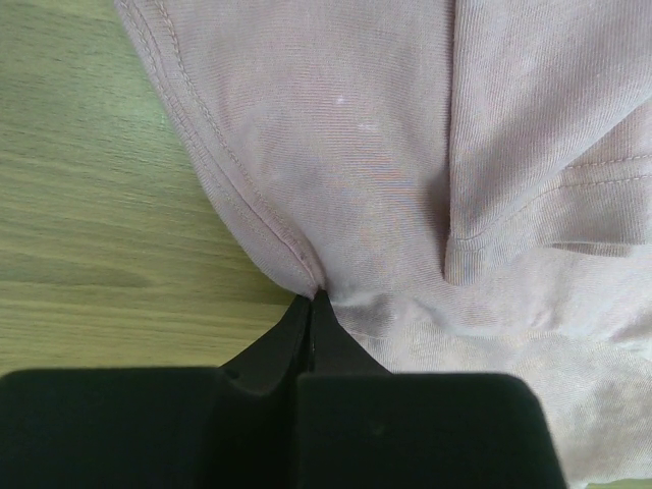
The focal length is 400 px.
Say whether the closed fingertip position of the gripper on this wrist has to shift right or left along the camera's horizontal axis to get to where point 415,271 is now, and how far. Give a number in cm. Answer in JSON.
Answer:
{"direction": "right", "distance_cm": 3.7}

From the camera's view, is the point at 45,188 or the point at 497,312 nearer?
the point at 45,188

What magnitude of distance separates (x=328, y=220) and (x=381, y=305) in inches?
1.72

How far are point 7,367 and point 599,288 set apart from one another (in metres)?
0.24

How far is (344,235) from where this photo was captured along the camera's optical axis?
13.5cm

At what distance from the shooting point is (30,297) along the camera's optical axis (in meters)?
0.14

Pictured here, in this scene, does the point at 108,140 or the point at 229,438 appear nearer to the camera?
the point at 229,438

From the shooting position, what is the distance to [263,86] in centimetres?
10.6

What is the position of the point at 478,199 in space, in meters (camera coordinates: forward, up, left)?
(0.121, 0.016, -0.045)

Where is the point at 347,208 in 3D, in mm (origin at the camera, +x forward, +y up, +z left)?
(129, 14, -6)

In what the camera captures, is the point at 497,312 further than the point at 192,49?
Yes

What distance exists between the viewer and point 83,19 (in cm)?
9.4

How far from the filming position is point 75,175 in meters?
0.12

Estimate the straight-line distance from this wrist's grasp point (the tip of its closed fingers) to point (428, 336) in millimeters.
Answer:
56

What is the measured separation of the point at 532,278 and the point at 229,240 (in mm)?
114

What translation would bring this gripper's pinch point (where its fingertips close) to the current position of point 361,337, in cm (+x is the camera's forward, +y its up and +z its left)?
(1.5, -2.0, -1.9)

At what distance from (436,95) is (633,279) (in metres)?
0.12

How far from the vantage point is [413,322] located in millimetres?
162

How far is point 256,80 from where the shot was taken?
0.10 meters

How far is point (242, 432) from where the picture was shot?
4.5 cm

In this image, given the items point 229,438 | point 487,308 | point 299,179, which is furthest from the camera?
point 487,308

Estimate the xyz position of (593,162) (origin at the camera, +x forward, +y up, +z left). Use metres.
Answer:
(0.120, 0.027, -0.080)

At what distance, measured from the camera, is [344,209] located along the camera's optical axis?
5.09 inches

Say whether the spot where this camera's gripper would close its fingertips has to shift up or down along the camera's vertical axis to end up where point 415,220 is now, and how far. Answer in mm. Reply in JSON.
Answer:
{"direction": "up", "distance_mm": 26}

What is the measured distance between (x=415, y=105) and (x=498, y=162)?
30mm

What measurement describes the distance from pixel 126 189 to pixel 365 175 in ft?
0.24

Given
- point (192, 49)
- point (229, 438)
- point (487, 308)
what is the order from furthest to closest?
point (487, 308) > point (192, 49) > point (229, 438)
